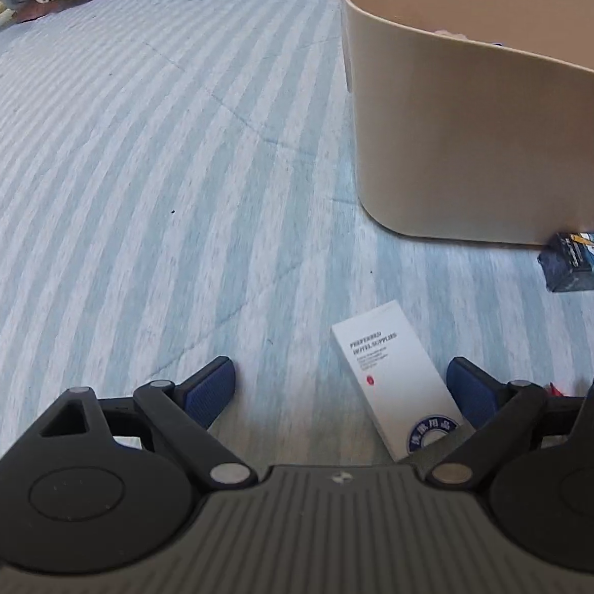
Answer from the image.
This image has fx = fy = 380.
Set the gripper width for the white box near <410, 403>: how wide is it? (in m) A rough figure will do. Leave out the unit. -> 0.03
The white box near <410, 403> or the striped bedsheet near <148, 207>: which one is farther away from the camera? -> striped bedsheet
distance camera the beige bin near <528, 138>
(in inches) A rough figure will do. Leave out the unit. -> 5
